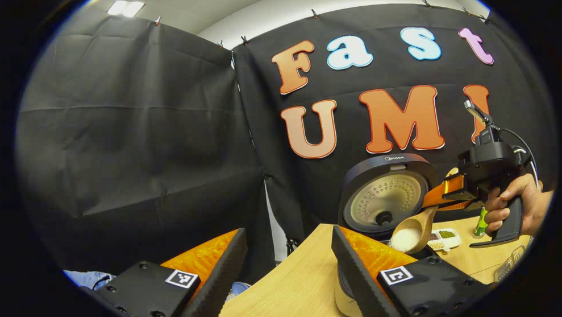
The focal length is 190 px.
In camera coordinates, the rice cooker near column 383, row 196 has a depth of 34.0 cm.
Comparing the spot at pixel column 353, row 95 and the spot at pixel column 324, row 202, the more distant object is the spot at pixel column 324, row 202.
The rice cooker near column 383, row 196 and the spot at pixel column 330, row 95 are 62.4 cm apart.
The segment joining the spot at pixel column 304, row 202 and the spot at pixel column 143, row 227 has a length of 88.0 cm.
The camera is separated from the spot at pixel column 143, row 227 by 45.2 cm.
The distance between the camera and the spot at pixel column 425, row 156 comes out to 58.1 cm.
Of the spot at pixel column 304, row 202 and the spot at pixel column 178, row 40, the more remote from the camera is the spot at pixel column 304, row 202.
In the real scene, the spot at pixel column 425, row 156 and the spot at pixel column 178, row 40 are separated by 134.6 cm, point to point.
